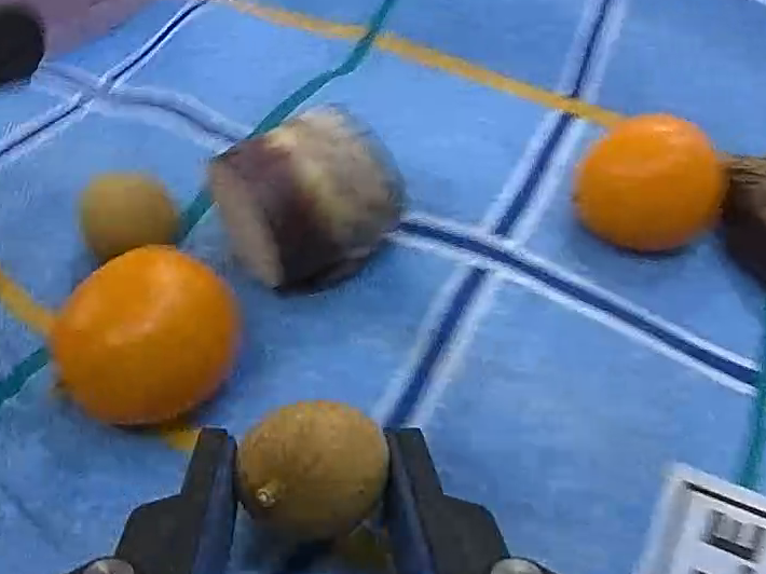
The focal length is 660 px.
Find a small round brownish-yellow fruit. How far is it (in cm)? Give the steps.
Position in the image: (314, 472)
Endpoints: (236, 470), (387, 470)
Apparent span = 387 − 236 = 151 px
Real span ≈ 2.6 cm
Distance from the camera = focal length × real span / apparent span = 660 × 2.6 / 151 = 11.4 cm
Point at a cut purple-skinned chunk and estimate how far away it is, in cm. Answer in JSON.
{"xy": [311, 210], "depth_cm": 14.8}
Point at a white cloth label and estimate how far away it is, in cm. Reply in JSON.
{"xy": [724, 534], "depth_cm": 11.0}
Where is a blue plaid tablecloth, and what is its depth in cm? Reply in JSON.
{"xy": [568, 367], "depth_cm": 14.1}
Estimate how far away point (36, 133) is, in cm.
21.6
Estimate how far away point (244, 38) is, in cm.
24.4
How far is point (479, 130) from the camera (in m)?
0.199
